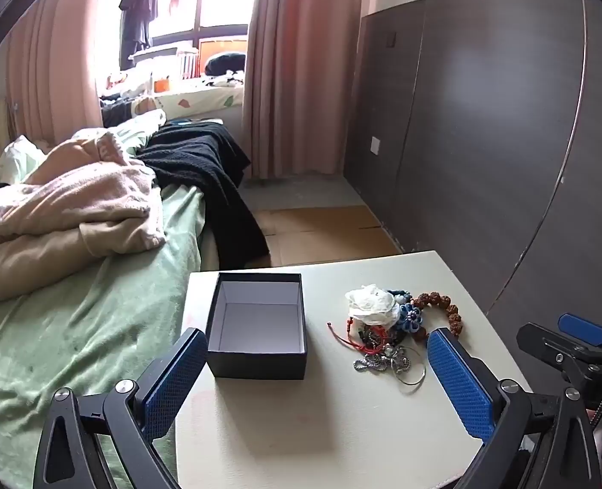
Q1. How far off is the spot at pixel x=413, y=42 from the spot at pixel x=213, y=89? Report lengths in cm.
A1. 117.4

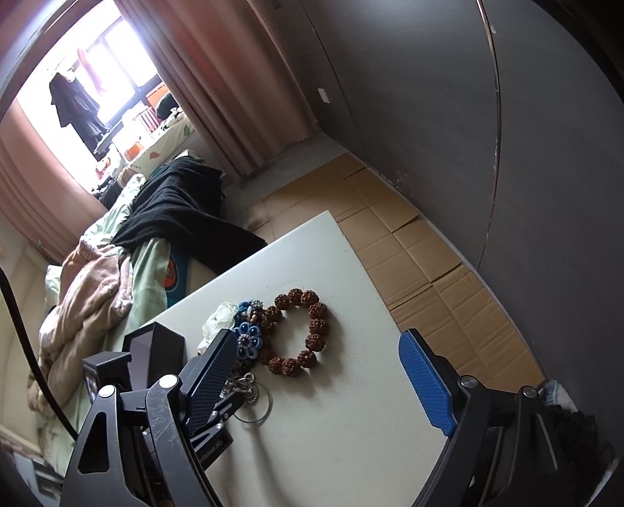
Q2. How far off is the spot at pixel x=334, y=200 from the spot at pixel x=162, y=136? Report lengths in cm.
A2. 127.6

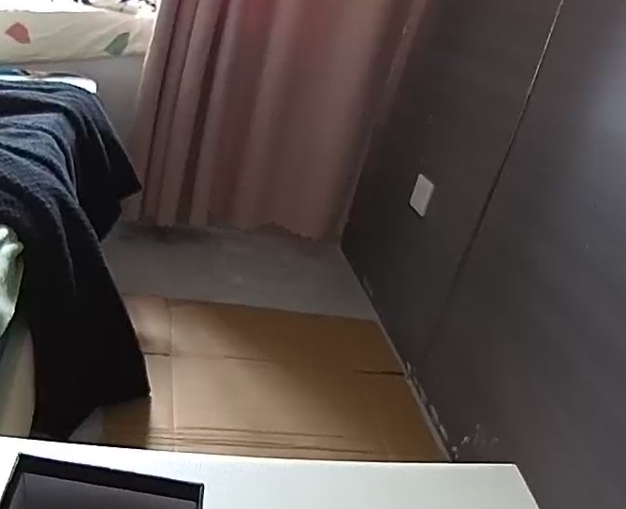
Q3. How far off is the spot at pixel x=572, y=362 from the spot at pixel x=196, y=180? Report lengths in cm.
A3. 113.5

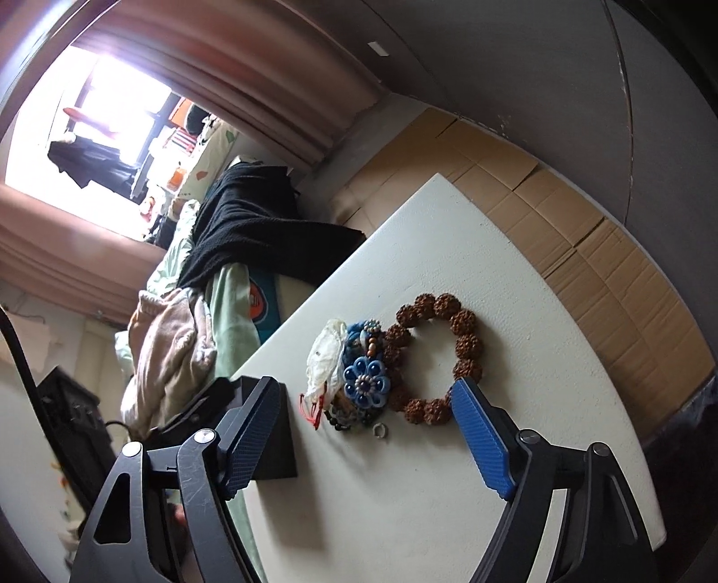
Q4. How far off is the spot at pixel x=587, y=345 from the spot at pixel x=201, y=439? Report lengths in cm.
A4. 19.1

